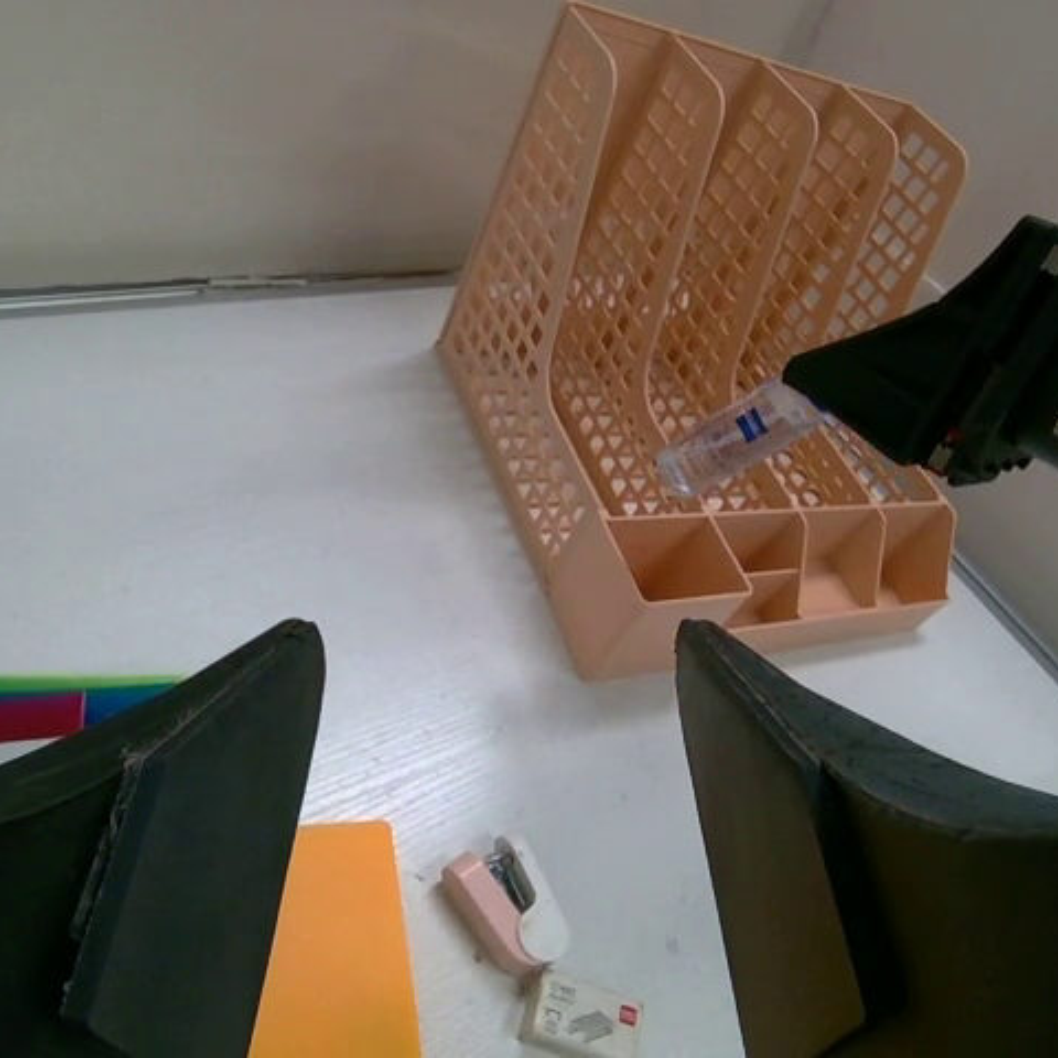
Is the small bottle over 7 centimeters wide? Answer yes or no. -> No
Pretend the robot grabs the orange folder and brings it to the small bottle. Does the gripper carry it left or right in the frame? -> Right
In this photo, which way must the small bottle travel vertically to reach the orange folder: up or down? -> Down
